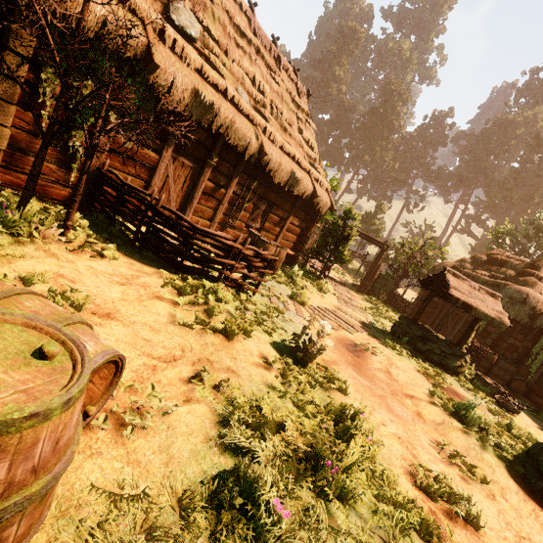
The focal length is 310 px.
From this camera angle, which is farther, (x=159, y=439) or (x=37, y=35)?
(x=37, y=35)

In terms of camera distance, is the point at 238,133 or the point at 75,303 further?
the point at 238,133

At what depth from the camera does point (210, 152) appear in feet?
28.7

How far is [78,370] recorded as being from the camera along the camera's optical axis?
120 cm

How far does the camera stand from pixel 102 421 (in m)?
2.17

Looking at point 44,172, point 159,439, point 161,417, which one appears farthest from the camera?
point 44,172

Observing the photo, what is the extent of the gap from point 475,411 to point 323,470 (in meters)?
5.12

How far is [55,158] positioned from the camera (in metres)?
6.14

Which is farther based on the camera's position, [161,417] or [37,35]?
[37,35]

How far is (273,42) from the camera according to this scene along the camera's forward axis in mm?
13589

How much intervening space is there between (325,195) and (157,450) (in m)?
13.4

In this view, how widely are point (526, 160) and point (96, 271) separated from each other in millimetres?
69718

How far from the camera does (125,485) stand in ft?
6.15

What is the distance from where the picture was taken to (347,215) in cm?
1379

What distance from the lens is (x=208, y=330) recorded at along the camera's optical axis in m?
4.39

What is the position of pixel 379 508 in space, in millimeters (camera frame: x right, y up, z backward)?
(908, -2006, -2571)

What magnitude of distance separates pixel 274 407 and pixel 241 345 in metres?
1.31

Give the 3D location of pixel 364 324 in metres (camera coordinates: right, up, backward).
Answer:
(3.32, -1.92, -11.22)

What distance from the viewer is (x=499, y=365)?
43.4 ft

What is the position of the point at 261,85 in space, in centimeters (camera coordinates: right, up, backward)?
(-34, 616, -1074)

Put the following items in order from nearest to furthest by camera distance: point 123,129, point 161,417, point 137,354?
point 161,417 < point 137,354 < point 123,129

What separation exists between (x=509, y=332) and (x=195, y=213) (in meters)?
16.2

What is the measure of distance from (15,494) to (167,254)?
194 inches
